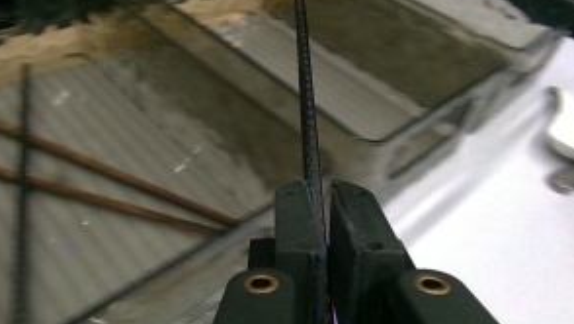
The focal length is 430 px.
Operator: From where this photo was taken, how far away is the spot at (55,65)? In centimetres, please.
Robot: 32.6 centimetres
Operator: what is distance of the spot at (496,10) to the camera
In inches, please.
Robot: 17.0 inches
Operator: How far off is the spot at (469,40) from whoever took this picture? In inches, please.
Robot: 11.9 inches
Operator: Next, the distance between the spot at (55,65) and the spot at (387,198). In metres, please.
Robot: 0.265 metres
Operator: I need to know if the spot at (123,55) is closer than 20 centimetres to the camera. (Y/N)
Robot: N
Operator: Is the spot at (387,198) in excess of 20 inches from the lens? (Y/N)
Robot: N
